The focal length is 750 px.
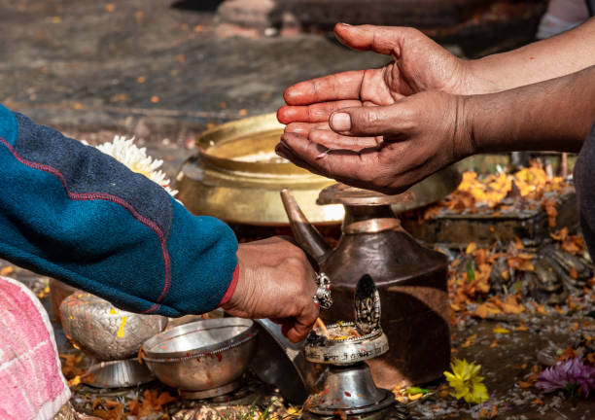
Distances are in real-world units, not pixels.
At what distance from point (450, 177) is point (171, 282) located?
1839 millimetres

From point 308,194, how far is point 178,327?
0.77 meters

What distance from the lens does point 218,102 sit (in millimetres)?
5793

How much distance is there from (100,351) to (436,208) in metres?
1.65

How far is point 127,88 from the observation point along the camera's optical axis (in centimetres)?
644

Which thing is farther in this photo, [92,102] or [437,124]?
[92,102]

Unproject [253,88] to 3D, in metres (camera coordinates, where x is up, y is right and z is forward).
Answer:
(0.97, -0.35, 6.04)

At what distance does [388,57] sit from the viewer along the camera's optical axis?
6.22 meters

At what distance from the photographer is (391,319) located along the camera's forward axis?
2.46 meters

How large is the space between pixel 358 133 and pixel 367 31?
0.55 metres

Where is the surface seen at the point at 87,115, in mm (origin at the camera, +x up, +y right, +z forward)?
(718, -1595, 5715)

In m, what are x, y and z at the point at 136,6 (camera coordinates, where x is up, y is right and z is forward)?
(2.56, -2.02, 9.48)

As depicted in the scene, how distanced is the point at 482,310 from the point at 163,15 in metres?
6.88

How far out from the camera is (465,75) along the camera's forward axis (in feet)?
7.98

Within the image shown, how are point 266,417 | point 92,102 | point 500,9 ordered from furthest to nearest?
point 500,9 → point 92,102 → point 266,417

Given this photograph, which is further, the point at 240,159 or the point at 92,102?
the point at 92,102

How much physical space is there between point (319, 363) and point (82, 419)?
71 cm

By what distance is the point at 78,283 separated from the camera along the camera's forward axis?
1.67 metres

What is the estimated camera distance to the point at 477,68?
2453 millimetres

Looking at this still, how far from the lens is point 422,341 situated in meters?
2.52

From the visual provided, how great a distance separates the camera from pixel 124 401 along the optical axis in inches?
105

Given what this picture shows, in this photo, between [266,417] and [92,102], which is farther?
[92,102]

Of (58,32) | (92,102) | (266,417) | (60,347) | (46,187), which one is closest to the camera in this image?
(46,187)
